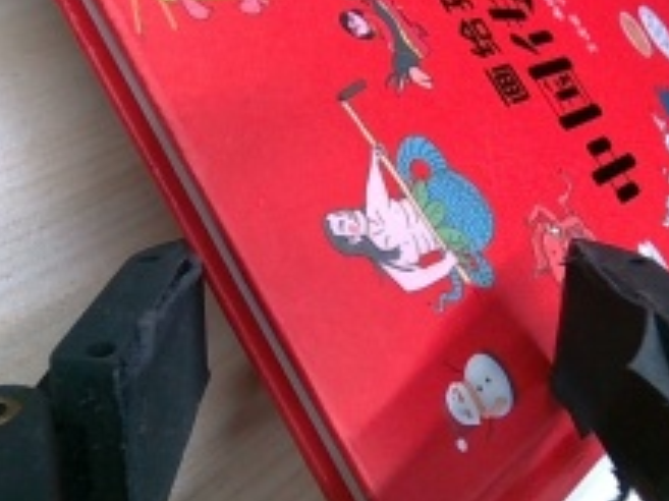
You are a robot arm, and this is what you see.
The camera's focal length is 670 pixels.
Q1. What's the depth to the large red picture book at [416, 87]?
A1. I'd estimate 126mm.

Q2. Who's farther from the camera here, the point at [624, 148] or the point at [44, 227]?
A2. The point at [624, 148] is the more distant one.

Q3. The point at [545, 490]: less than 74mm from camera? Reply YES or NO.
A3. NO

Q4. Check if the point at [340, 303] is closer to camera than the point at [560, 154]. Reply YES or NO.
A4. YES

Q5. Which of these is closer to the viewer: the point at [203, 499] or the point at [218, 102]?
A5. I'd say the point at [218, 102].

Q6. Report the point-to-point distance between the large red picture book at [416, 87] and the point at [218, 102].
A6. roughly 44mm

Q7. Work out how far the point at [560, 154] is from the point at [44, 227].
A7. Looks like 106mm.

